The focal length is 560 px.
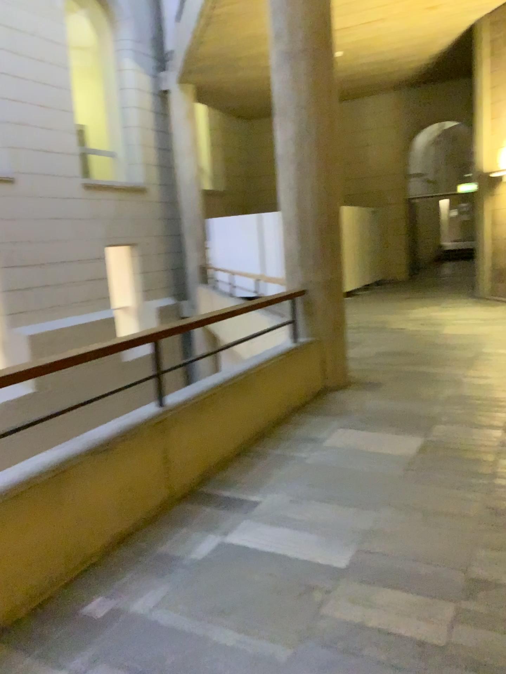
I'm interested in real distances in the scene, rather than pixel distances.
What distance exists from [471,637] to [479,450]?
1.68 metres

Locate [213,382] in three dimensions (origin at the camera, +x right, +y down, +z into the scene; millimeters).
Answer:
(-249, 338, 3643)

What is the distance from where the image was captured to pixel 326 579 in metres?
2.26

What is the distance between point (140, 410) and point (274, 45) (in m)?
3.29

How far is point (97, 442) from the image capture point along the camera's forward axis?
266 cm

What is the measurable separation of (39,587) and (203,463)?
1.30 meters

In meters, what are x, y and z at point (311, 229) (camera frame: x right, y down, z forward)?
(0.50, -0.86, 4.78)

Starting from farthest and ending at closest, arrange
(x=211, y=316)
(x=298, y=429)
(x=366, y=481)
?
(x=298, y=429)
(x=211, y=316)
(x=366, y=481)

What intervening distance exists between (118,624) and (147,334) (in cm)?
142

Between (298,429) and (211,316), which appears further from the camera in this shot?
(298,429)

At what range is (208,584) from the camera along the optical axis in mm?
2281

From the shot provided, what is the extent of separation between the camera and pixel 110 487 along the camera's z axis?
2.68 m

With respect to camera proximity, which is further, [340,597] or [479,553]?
[479,553]

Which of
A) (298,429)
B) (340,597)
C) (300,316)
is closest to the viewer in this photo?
(340,597)

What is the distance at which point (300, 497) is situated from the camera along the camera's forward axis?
9.77 ft

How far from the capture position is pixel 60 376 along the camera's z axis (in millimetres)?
2541

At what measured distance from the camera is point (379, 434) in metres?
3.84

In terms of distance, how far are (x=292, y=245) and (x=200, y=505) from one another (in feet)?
8.40

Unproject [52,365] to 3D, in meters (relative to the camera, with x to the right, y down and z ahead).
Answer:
(-0.88, 0.16, 2.48)

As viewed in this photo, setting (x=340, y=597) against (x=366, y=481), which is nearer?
(x=340, y=597)

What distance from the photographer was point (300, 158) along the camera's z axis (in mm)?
4664

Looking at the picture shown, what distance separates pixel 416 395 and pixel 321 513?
2102 millimetres

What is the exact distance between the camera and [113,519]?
8.86 feet
